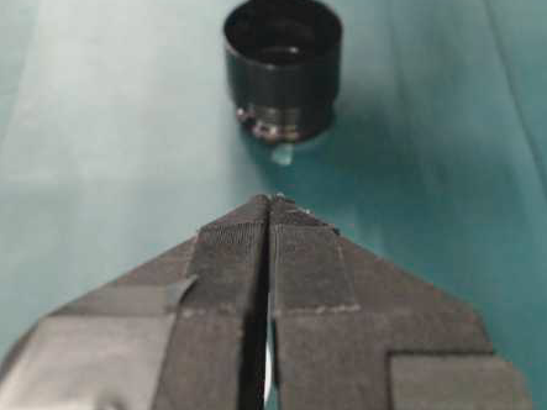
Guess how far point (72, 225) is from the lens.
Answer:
Point (72, 225) is at a depth of 0.475 meters.
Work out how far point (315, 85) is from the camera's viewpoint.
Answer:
The depth of point (315, 85) is 0.469 meters.
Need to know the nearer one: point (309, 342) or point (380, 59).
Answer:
Between point (309, 342) and point (380, 59), the one more in the foreground is point (309, 342).
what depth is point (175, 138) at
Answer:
Measured from the camera, point (175, 138) is 0.515 meters away.
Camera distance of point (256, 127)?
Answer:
The estimated depth of point (256, 127) from the camera is 0.503 meters.
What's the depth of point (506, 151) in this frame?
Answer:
Seen from the camera, point (506, 151) lies at a depth of 0.489 meters.
